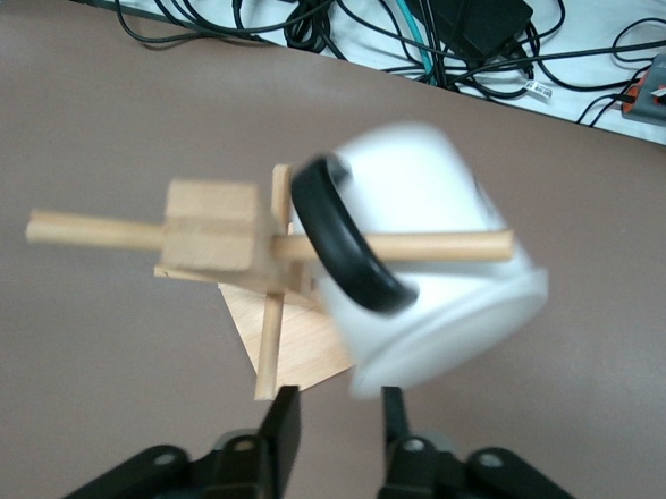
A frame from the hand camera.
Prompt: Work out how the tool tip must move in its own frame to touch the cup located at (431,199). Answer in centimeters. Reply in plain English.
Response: Shift 3.4 centimeters to the right, 8.5 centimeters up and 0.5 centimeters forward.

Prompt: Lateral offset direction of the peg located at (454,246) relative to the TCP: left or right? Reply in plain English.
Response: Going by the photo, right.

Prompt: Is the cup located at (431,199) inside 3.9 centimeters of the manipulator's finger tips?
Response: no

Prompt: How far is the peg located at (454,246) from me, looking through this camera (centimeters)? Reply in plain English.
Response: It's 13.4 centimeters away.

